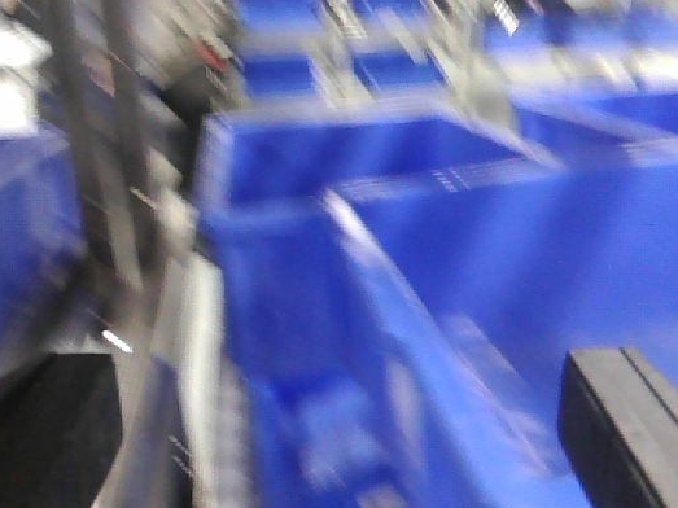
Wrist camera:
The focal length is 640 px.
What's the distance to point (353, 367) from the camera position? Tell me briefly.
Somewhere near 54.4 cm.
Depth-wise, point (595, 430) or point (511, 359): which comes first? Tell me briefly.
Point (595, 430) is nearer.
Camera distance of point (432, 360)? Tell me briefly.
It's 28.3 cm away.
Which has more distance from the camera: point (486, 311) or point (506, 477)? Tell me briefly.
Point (486, 311) is the farther one.
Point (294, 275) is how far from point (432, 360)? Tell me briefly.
~26.4 cm
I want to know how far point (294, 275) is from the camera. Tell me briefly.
Around 53.4 cm.
